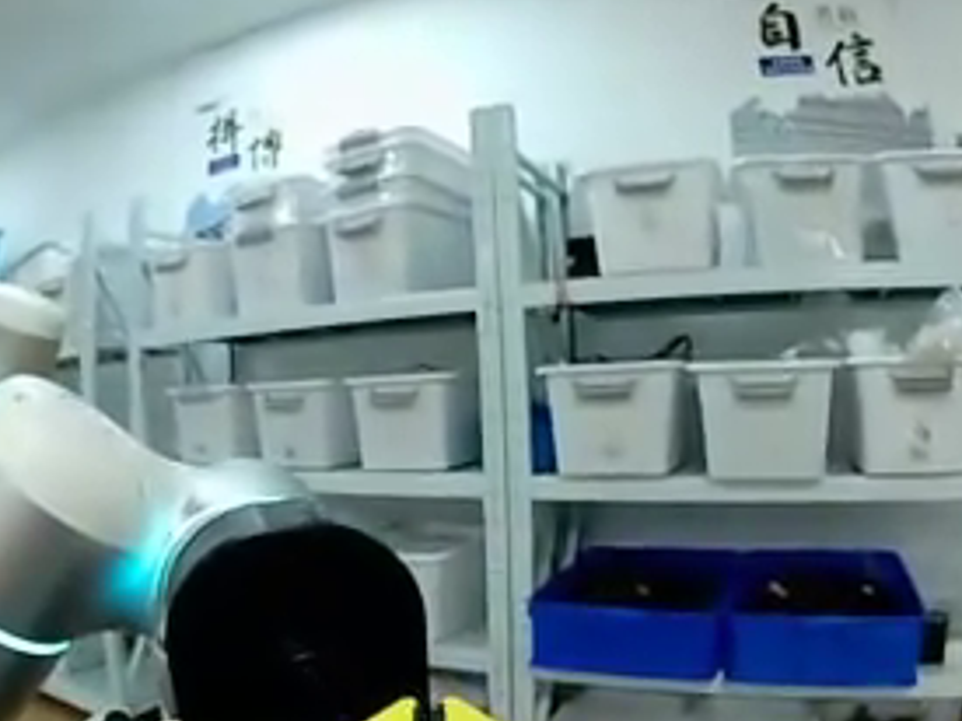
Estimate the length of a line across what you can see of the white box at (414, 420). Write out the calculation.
Actual span ≈ 22.6 cm
Edges: (411, 372), (418, 466)
Span in the image = √((418 - 411)² + (466 - 372)²) = 94 px
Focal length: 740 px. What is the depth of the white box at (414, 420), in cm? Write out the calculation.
Distance from the camera = focal length · actual span / span in the image = 740 · 22.6 / 94 = 177.9 cm
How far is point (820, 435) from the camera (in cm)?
126.1
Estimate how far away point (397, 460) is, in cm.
180.2
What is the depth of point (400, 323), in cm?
221.5
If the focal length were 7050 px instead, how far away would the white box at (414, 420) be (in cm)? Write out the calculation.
Distance from the camera = focal length · actual span / span in the image = 7050 · 22.6 / 94 = 1695.0 cm
